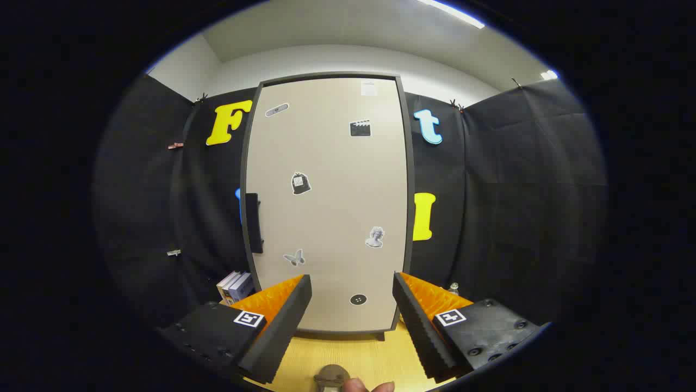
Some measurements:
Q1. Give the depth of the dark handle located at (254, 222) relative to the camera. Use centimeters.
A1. 35.8cm

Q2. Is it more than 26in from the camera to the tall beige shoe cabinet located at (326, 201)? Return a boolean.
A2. False

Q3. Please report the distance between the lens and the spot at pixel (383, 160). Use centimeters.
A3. 36.5cm

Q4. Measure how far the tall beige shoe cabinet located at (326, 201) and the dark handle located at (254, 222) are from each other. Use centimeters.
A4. 17.7cm

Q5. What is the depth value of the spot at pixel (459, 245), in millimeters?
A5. 952mm

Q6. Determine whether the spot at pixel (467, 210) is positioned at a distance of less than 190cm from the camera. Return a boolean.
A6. True

